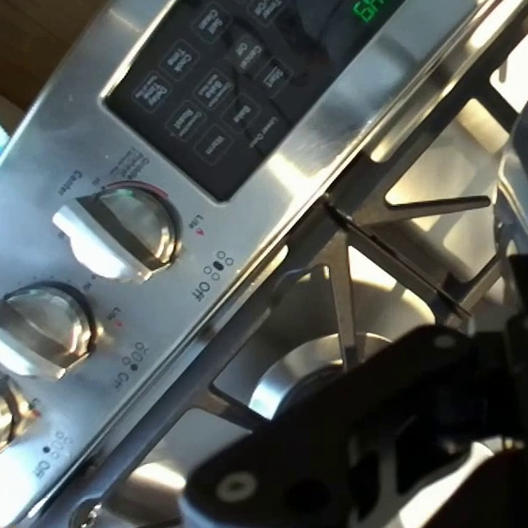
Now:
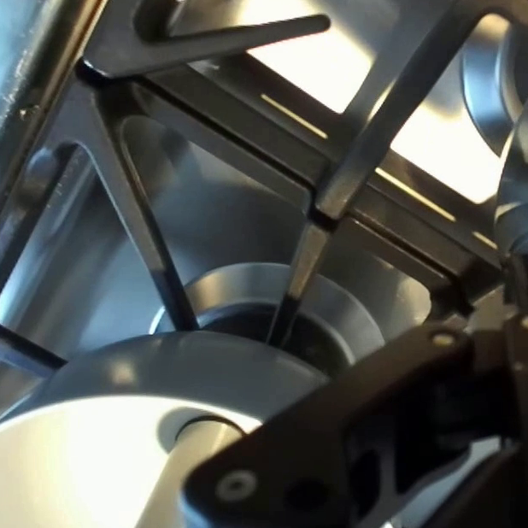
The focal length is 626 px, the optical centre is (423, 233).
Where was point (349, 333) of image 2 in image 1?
hidden
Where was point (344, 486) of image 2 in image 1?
on the gripper
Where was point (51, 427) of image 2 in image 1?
hidden
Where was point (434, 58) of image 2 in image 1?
out of view
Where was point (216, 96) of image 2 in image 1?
[390, 232]
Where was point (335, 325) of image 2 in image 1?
hidden
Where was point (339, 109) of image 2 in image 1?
[427, 231]
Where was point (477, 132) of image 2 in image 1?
hidden
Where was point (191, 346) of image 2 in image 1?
hidden
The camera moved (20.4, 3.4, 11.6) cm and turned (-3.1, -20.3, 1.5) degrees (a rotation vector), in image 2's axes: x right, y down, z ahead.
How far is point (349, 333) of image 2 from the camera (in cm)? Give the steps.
In image 1: hidden, so can't triangulate
Depth ≈ 35.6 cm
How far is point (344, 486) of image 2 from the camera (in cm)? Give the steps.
In image 1: it moves with the camera, so can't triangulate
Depth ≈ 8.6 cm
